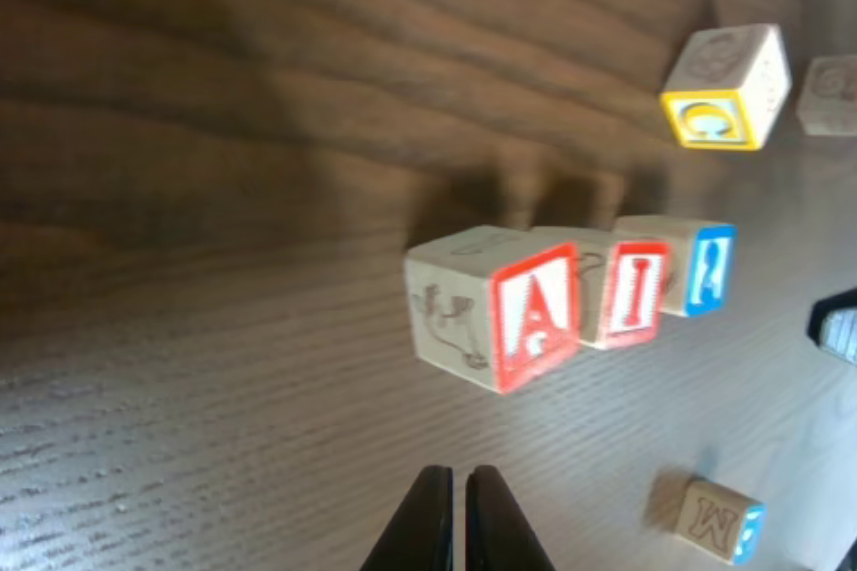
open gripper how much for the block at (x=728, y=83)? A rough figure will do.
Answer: 2 inches
